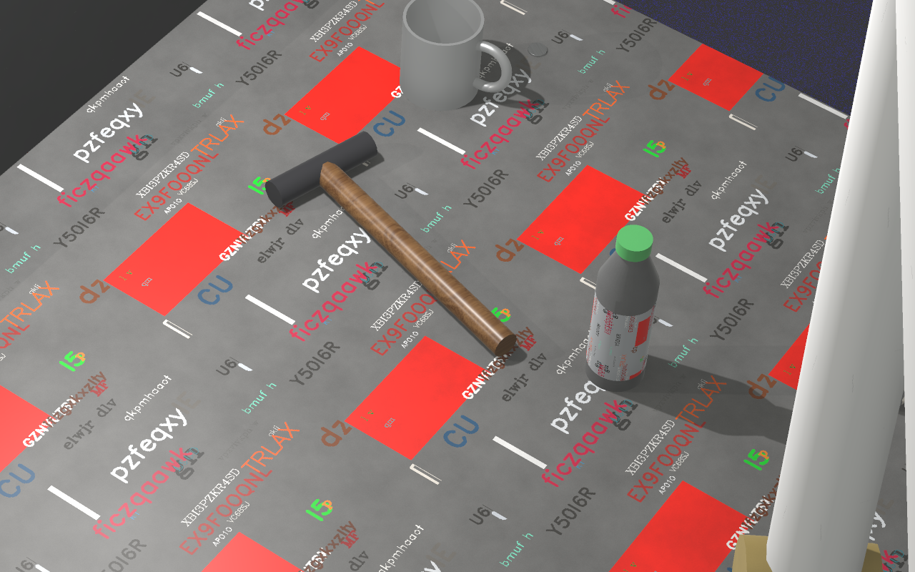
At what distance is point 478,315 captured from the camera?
2.208 meters

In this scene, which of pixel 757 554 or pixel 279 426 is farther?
pixel 279 426

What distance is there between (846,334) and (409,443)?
0.596 m

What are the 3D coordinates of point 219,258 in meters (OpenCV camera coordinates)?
(-0.215, -0.025, 2.270)

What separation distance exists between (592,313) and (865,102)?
644 millimetres

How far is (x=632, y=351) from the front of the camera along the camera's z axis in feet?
7.063

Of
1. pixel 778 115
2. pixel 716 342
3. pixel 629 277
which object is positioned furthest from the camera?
pixel 778 115

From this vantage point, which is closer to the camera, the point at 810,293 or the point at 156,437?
the point at 156,437

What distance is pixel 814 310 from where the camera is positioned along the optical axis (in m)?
1.658

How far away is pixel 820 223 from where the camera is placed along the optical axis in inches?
92.12

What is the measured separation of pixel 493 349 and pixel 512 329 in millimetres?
43

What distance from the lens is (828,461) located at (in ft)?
5.582

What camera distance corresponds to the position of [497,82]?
7.849 feet

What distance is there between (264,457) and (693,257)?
1.484ft

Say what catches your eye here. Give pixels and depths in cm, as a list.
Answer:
- hammer (388, 233): 227.0 cm

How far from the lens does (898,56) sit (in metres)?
1.414

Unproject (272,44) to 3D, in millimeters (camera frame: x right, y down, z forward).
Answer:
(-180, -235, 2461)

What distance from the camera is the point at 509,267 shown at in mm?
2282
